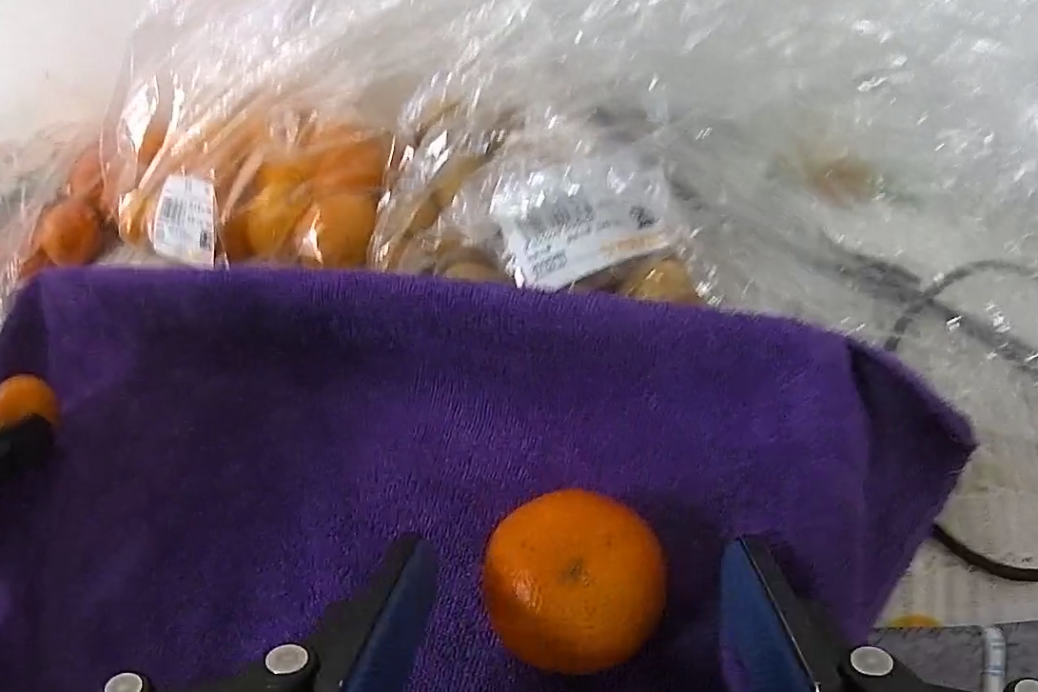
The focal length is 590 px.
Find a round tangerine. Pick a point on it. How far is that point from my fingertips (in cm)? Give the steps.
Where the fingertips would meet: pixel (583, 558), depth ~ 12.9 cm
Round tangerine: pixel (573, 582), depth ~ 11.3 cm
Forward = object depth - fingertip depth = 11.3 - 12.9 = -1.6 cm
Right of the fingertips ~ -0.2 cm
Down from the fingertips ~ 0.1 cm
Total distance = sqrt(forward**2 + right**2 + down**2) = sqrt((-1.6)**2 + (-0.2)**2 + 0.1**2) = 1.6 cm
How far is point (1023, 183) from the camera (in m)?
0.164
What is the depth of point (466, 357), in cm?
16.0
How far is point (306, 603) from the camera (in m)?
0.138
